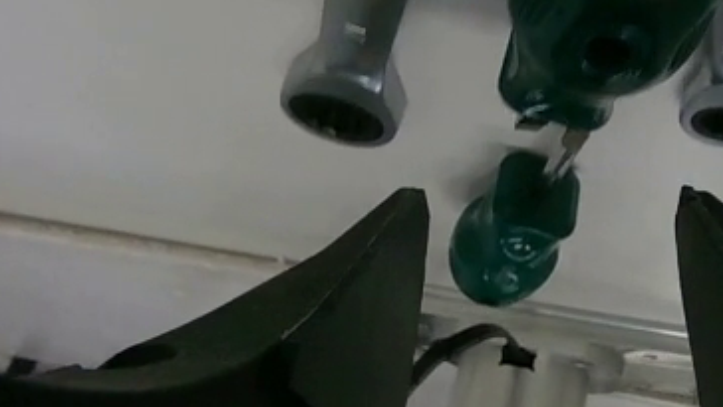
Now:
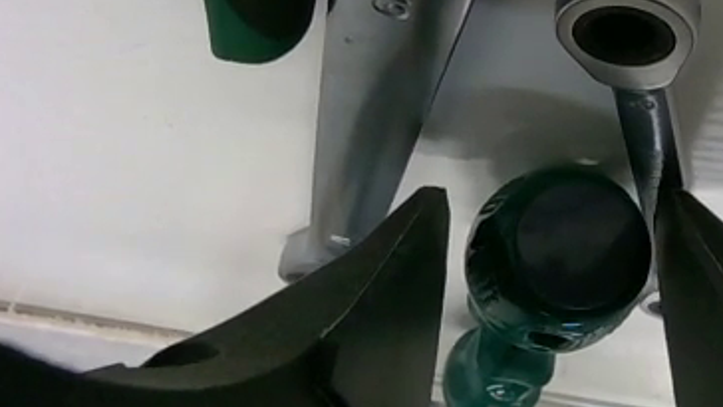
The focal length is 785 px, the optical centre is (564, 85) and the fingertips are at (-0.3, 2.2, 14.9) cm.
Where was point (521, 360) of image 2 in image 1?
[543, 208]
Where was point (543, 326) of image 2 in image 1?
[606, 27]
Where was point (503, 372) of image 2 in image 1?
[523, 220]
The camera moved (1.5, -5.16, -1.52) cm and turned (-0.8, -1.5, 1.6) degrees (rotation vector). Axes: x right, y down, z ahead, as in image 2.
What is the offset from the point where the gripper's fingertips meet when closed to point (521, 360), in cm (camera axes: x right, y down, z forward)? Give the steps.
In image 1: (543, 208)
Lens distortion: small
Corrected for the turn = (543, 208) rotated by (0.8, 1.5, -1.6) degrees = (567, 197)
Disparity in y = 197 − 360 = -163 px
Pixels from centre = 197 − 85 = 112 px
Depth = (focal length × move down − pixels from centre × move ahead) / disparity = (785 × (-5.16) − 112 × (-1.52)) / (-163) = (-4050.6 − (-170.24)) / (-163) = -3880.36 / (-163) = 23.8 cm
Right of the camera = (x − centre x) × depth / focal length = (521 − 564) × 23.8 / 785 = -1.3 cm
Down from the camera = (y − centre y) × depth / focal length = (360 − 85) × 23.8 / 785 = 8.3 cm
From the fingertips = (right, down, depth) − fingertips = (-1.3, 8.3, 23.8) − (-0.3, 2.2, 14.9) = (-1.0, 6.1, 8.9) cm
Between the fingers? no
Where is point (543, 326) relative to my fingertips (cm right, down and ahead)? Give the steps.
In image 1: (606, 27)
Lens distortion: small
Corrected for the turn = (606, 27) rotated by (0.8, 1.5, -1.6) degrees = (625, 14)
Disparity in y = 14 − 326 = -312 px
Pixels from centre = 14 − 85 = -71 px
Depth = (focal length × move down − pixels from centre × move ahead) / disparity = (785 × (-5.16) − (-71) × (-1.52)) / (-312) = (-4050.6 − 107.92) / (-312) = -4158.52 / (-312) = 13.3 cm
Right of the camera = (x − centre x) × depth / focal length = (543 − 564) × 13.3 / 785 = -0.4 cm
Down from the camera = (y − centre y) × depth / focal length = (326 − 85) × 13.3 / 785 = 4.1 cm
From the fingertips = (right, down, depth) − fingertips = (-0.4, 4.1, 13.3) − (-0.3, 2.2, 14.9) = (-0.1, 1.9, -1.6) cm
Between the fingers? maybe
